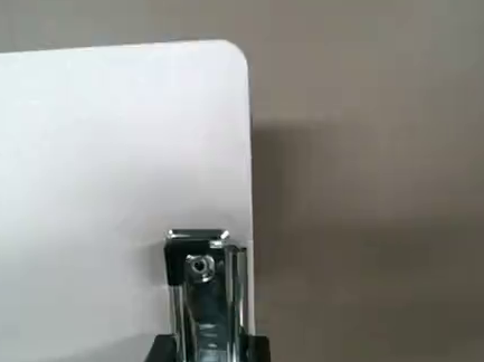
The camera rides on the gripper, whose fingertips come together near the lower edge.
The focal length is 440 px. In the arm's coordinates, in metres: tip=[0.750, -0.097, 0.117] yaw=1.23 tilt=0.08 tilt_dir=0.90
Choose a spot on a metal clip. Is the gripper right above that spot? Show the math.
Metal clip: at (203, 312)
Spot straight below the gripper: (213, 359)
Offset right in the picture ≈ -0.003 m
Offset up in the picture ≈ 0.020 m
Picture right, in the arm's axes = (cos(yaw), sin(yaw)) = (cos(1.23), sin(1.23)) = (0.334, 0.942)
Picture up, in the arm's axes = (-sin(yaw), cos(yaw)) = (-0.942, 0.334)
Move = offset right × picture right + offset up × picture up = -0.003 × (0.334, 0.942) + 0.020 × (-0.942, 0.334) = (-0.020, 0.004) m
New position = tip + move = (0.750, -0.097) + (-0.020, 0.004) = (0.730, -0.093) m
Distance to move = √((-0.020)² + 0.004²) = 0.02040 m
Lined up (within 0.02 m)? 0.02040 ≥ 0.02, so no
